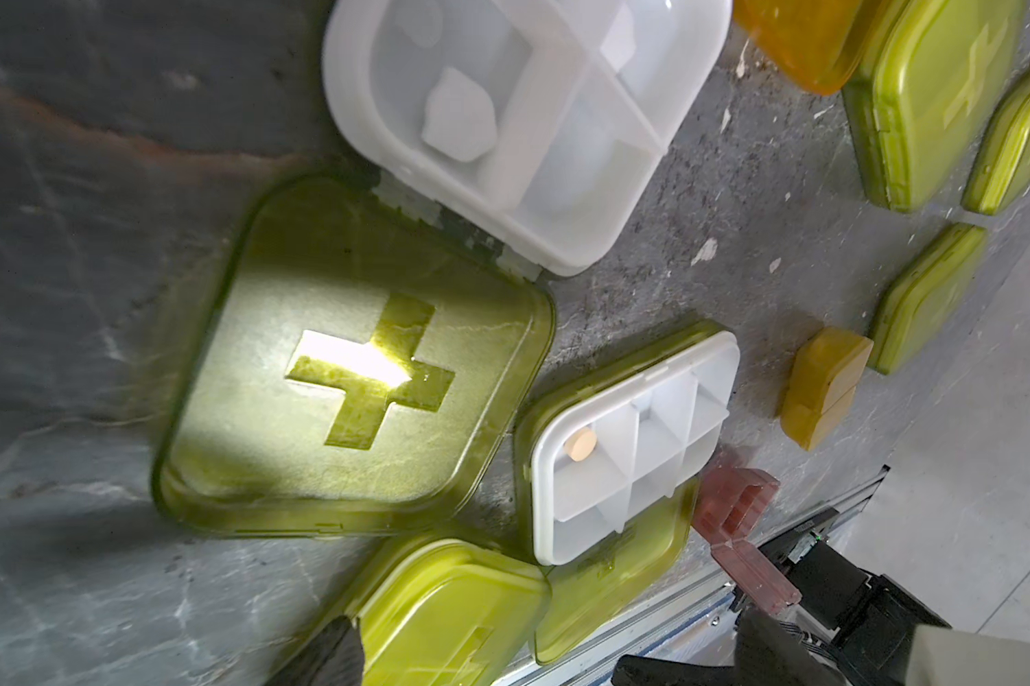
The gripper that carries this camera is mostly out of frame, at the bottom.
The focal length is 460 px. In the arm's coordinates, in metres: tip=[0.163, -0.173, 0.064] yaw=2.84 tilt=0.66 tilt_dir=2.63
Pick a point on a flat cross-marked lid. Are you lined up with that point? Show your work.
Flat cross-marked lid: at (354, 362)
Going straight down, the gripper lands at: (435, 489)
Gap right in the picture ≈ -0.012 m
Gap up in the picture ≈ 0.045 m
Picture right, in the arm's axes = (cos(yaw), sin(yaw)) = (cos(2.84), sin(2.84)) = (-0.955, 0.297)
Picture up, in the arm's axes = (-sin(yaw), cos(yaw)) = (-0.297, -0.955)
Move = gap right * picture right + gap up * picture up = -0.012 * (-0.955, 0.297) + 0.045 * (-0.297, -0.955) = (-0.002, -0.047) m
Target = tip + move = (0.163, -0.173) + (-0.002, -0.047) = (0.161, -0.220) m
Distance to move = sqrt((-0.002)^2 + (-0.047)^2) = 0.047 m
Lined up (within 0.02 m)? 0.047 >= 0.02, so no
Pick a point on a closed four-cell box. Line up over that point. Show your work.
Closed four-cell box: at (447, 647)
Going straight down, the gripper lands at: (435, 489)
Gap right in the picture ≈ -0.010 m (measured in the arm's xy plane; from this camera angle, the point appears right of the landing spot)
Gap up in the picture ≈ -0.041 m
Picture right, in the arm's axes = (cos(yaw), sin(yaw)) = (cos(2.84), sin(2.84)) = (-0.955, 0.297)
Picture up, in the arm's axes = (-sin(yaw), cos(yaw)) = (-0.297, -0.955)
Move = gap right * picture right + gap up * picture up = -0.010 * (-0.955, 0.297) + (-0.041) * (-0.297, -0.955) = (0.022, 0.036) m
Target = tip + move = (0.163, -0.173) + (0.022, 0.036) = (0.185, -0.137) m
Distance to move = sqrt(0.022^2 + 0.036^2) = 0.042 m
Lined up before moving (within 0.02 m)? 0.042 >= 0.02, so no
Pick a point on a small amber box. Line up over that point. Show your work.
Small amber box: at (824, 386)
Going straight down, the gripper lands at: (435, 489)
Gap right in the picture ≈ 0.203 m
Gap up in the picture ≈ -0.040 m (measured in the arm's xy plane; from this camera angle, the point appears above the landing spot)
Picture right, in the arm's axes = (cos(yaw), sin(yaw)) = (cos(2.84), sin(2.84)) = (-0.955, 0.297)
Picture up, in the arm's axes = (-sin(yaw), cos(yaw)) = (-0.297, -0.955)
Move = gap right * picture right + gap up * picture up = 0.203 * (-0.955, 0.297) + (-0.040) * (-0.297, -0.955) = (-0.182, 0.098) m
Target = tip + move = (0.163, -0.173) + (-0.182, 0.098) = (-0.019, -0.075) m
Distance to move = sqrt((-0.182)^2 + 0.098^2) = 0.207 m
Lined up before moving (within 0.02 m)? 0.207 >= 0.02, so no
